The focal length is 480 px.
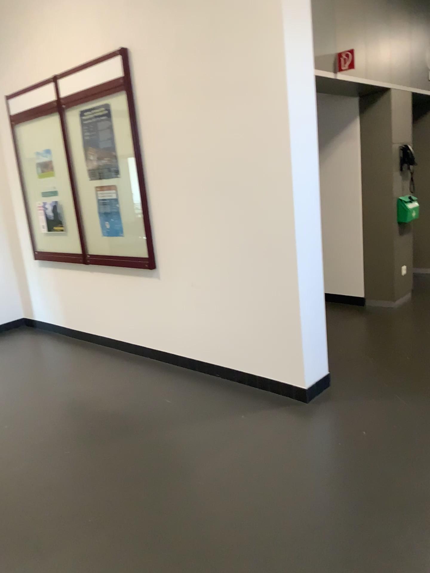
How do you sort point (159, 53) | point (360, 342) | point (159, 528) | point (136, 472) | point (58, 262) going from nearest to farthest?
point (159, 528), point (136, 472), point (159, 53), point (360, 342), point (58, 262)

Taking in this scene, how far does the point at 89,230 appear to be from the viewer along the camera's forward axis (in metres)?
4.20

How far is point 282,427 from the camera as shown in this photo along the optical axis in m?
2.76

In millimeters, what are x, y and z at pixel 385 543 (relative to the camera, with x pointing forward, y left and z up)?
(1850, -659, -1009)

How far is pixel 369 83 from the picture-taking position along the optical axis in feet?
13.1

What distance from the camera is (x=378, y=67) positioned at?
4.13 meters

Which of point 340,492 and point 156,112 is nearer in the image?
point 340,492

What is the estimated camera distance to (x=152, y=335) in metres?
3.96

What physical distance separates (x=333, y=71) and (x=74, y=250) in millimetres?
2703

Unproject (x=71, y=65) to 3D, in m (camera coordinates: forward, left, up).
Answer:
(3.82, 1.16, 1.77)

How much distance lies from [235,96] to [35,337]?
327 cm

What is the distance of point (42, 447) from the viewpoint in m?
2.77

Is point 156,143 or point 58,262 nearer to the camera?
point 156,143

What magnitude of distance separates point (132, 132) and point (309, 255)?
5.31ft

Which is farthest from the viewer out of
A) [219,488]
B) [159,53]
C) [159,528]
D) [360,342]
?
[360,342]

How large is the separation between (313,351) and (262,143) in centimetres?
135

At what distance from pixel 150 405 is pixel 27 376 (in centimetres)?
130

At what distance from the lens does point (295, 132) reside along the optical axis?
107 inches

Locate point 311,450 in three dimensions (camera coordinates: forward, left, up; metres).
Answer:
(2.51, -0.50, -0.87)

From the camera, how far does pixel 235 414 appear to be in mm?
2971

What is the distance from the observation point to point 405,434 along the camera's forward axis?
2578 mm

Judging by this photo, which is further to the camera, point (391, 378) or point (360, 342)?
point (360, 342)

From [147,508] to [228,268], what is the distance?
1593mm
